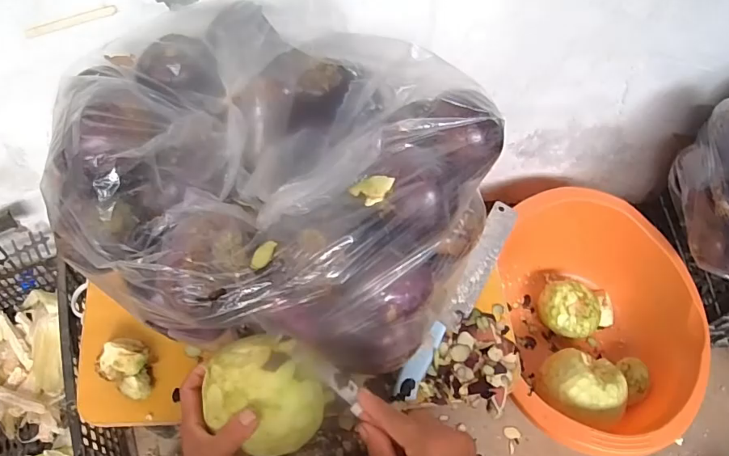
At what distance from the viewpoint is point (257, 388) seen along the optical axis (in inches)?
14.72

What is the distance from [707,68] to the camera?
2.625 feet

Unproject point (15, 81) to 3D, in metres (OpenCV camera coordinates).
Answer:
(-0.510, -0.253, 0.595)

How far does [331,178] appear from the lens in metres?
0.436

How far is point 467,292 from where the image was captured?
65.1 cm

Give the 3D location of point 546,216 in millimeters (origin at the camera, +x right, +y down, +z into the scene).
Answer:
(377, -35, 989)

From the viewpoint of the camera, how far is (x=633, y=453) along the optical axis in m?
0.656

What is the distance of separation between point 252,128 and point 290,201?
0.123 m

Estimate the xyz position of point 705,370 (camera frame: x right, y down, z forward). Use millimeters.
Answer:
(635, 220, 728)

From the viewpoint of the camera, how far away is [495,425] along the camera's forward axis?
2.771 ft

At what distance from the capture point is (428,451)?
320 mm

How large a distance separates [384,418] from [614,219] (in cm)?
79.1

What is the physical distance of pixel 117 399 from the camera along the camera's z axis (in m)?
0.542

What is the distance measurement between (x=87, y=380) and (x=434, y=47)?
68.7 cm

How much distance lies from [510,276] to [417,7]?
57.2cm

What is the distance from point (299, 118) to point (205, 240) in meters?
0.233

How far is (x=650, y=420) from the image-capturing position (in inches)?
30.05
